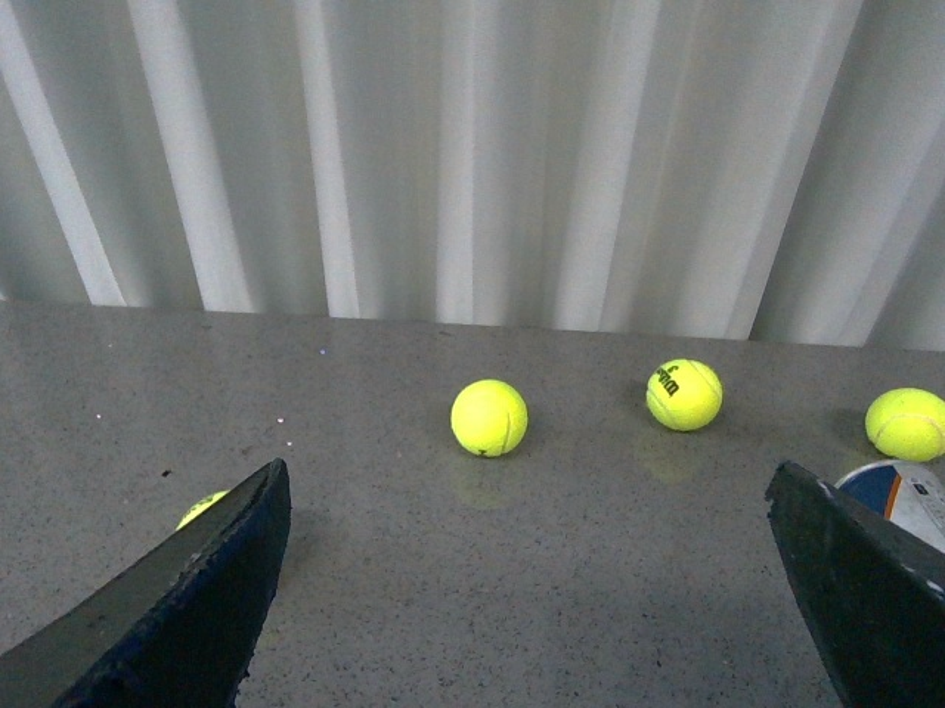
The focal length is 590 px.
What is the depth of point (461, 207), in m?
0.652
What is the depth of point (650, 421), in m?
0.588
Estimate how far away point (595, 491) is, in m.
0.499
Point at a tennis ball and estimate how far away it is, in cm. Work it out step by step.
Location: (490, 413)
Opposite edges: (488, 379), (488, 456)
Size in pixels = 456 − 379 = 77 px
Actual size ≈ 6.6 cm
Distance = focal length × actual size ÷ size in pixels = 590 × 6.6 ÷ 77 = 50.6 cm
